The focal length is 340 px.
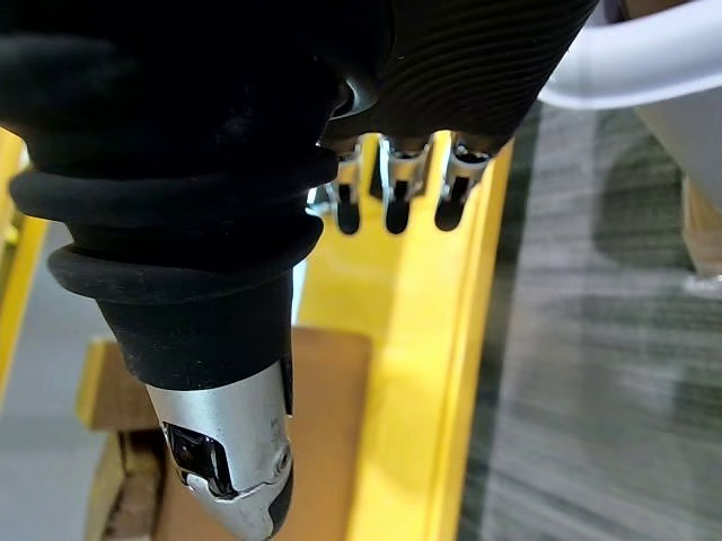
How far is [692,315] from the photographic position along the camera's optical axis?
0.451 meters

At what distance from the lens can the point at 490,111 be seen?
3.28 inches

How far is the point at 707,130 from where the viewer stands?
7.44 inches

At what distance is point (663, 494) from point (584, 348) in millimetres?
203

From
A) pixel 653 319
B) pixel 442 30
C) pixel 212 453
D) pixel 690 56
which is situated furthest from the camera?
pixel 653 319

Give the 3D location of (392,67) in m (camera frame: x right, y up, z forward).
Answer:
(0.008, 0.044, 0.069)

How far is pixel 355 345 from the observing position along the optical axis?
0.599m

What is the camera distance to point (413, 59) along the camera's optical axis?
67 millimetres

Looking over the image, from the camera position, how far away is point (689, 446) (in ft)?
1.400

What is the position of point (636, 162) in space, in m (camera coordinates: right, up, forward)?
(0.444, 0.190, 0.533)

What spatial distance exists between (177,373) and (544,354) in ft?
2.031

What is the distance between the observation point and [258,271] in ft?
0.207

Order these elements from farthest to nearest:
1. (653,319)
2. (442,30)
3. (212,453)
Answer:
(653,319) > (212,453) > (442,30)

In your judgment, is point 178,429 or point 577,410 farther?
point 577,410

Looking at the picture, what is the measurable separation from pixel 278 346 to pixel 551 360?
1.965 feet

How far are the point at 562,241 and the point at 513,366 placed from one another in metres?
0.232

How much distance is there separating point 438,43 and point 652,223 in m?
0.614

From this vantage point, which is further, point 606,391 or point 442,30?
point 606,391

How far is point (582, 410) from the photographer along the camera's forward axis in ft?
1.700

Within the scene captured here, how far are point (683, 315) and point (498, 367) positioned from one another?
267 mm

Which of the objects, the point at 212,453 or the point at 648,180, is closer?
the point at 212,453

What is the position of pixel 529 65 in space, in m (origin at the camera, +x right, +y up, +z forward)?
(0.036, 0.044, 0.069)

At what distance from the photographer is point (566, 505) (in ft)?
1.665
